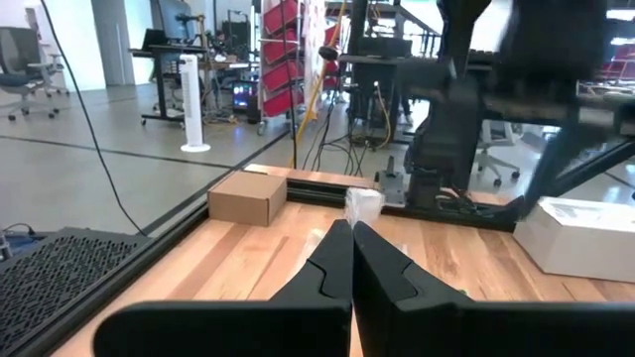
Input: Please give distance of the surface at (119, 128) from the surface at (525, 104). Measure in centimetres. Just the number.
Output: 453.5
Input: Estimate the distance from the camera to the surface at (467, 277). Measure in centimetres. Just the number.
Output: 43.6
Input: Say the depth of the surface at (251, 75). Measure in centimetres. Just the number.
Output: 448.7
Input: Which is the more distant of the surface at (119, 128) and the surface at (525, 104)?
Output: surface at (119, 128)
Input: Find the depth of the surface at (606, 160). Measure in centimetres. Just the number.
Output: 50.2
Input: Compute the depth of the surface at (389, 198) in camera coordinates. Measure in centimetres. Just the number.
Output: 61.3
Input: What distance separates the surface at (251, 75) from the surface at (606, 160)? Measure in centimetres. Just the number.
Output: 446.8
